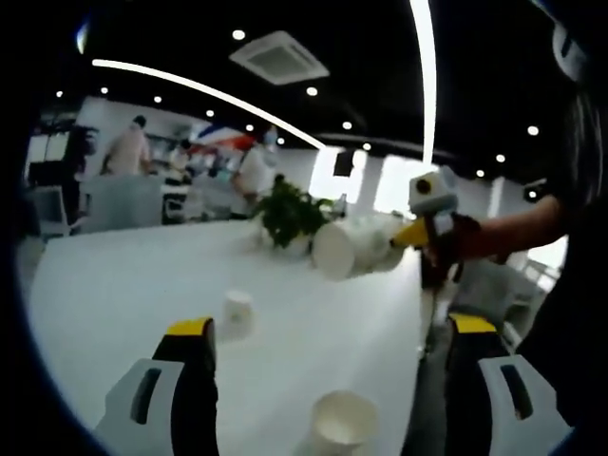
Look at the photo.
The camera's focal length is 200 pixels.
Input: please estimate depth for pixel x=306, y=269
(in cm)
Output: 76.9 cm
Input: please estimate depth for pixel x=164, y=266
(in cm)
Output: 48.1 cm
Input: please estimate depth for pixel x=294, y=322
(in cm)
Output: 43.7 cm
Input: please estimate depth for pixel x=197, y=212
(in cm)
Output: 191.5 cm
Input: please estimate depth for pixel x=412, y=304
(in cm)
Output: 63.2 cm
Input: please estimate depth for pixel x=239, y=142
(in cm)
Output: 496.8 cm
Input: What is the Euclidean distance between pixel x=239, y=142 and pixel x=164, y=266? (in cm)
Output: 556.3 cm
